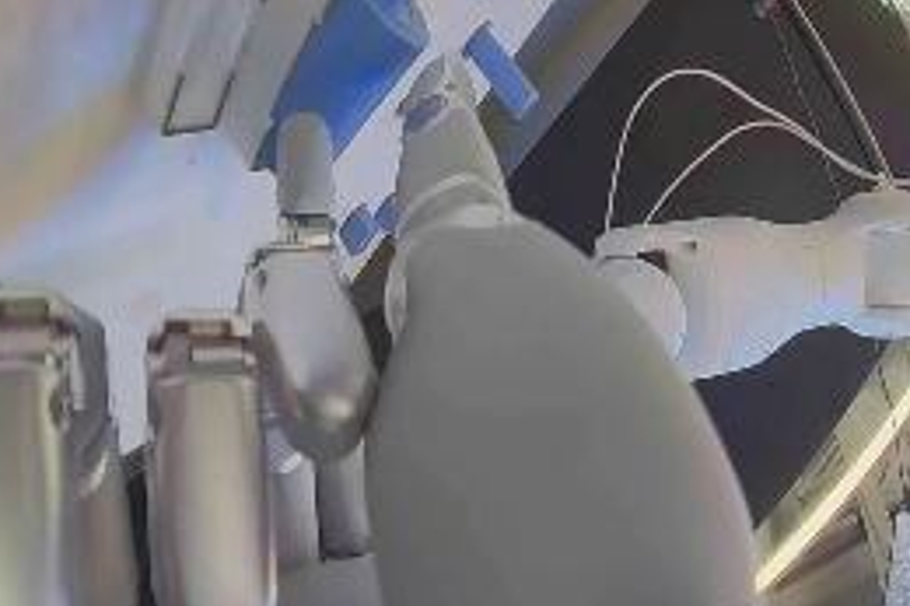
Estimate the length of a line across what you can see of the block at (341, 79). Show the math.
True span ≈ 2.5 cm
Opposite edges: (301, 57), (380, 100)
Span in the image = √((380 - 301)² + (100 - 57)²) = 90 px
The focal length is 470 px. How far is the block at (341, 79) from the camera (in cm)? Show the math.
Distance from the camera = focal length × true span / span in the image = 470 × 2.5 / 90 = 13.1 cm
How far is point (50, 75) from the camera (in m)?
0.088
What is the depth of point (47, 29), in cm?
8.0
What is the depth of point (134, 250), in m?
0.159
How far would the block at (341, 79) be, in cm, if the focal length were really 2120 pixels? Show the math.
Distance from the camera = focal length × true span / span in the image = 2120 × 2.5 / 90 = 58.9 cm
